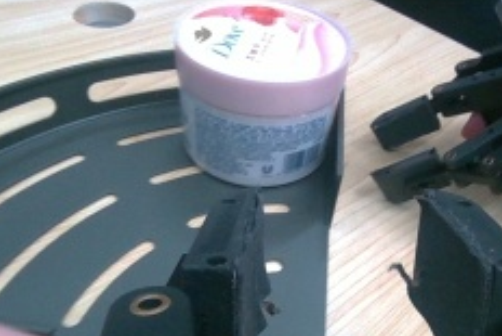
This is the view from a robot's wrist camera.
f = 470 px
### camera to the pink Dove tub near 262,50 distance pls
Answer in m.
0.244 metres.

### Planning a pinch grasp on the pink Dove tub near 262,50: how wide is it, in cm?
8.3 centimetres.

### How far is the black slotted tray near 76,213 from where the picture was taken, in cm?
24.6 centimetres.

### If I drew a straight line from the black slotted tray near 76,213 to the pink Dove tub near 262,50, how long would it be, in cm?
12.9 centimetres.

